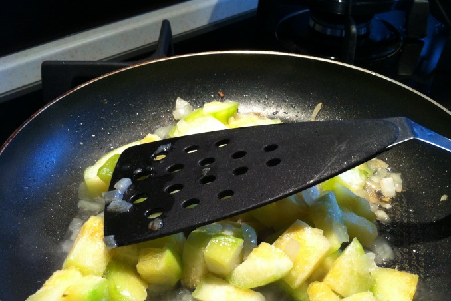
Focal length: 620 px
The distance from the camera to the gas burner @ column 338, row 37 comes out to 52.9 cm.
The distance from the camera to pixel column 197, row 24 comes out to 58.7 cm.
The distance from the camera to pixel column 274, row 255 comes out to 33.0 cm.
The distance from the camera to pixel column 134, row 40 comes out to 55.5 cm.
